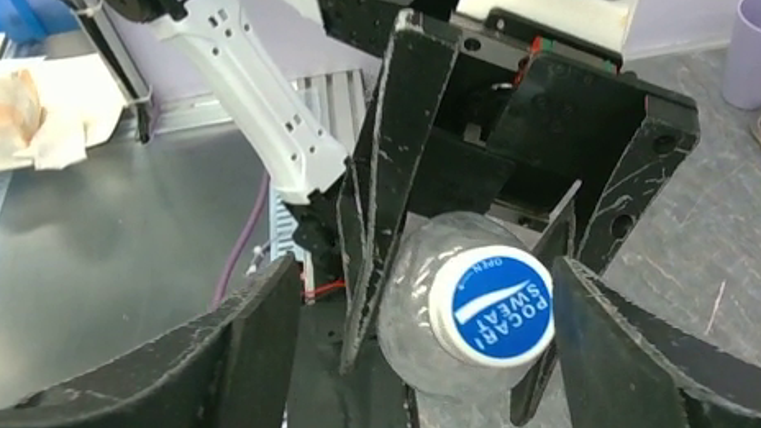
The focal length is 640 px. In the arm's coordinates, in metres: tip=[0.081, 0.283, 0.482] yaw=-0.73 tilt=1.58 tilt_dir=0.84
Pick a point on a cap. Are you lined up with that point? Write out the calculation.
Cap: pixel (491, 302)
Where the gripper would land if it went straight down: (433, 320)
Error right in the picture ≈ 0.015 m
Error up in the picture ≈ -0.002 m
Picture right, in the arm's axes = (cos(yaw), sin(yaw)) = (cos(-0.73), sin(-0.73)) = (0.745, -0.667)
Picture up, in the arm's axes = (-sin(yaw), cos(yaw)) = (0.667, 0.745)
Move = error right × picture right + error up × picture up = 0.015 × (0.745, -0.667) + (-0.002) × (0.667, 0.745) = (0.010, -0.011) m
New position = tip + move = (0.081, 0.283) + (0.010, -0.011) = (0.091, 0.272) m
Distance to move = √(0.010² + (-0.011)²) = 0.015 m
Lined up (within 0.02 m)? 0.015 < 0.02, so yes
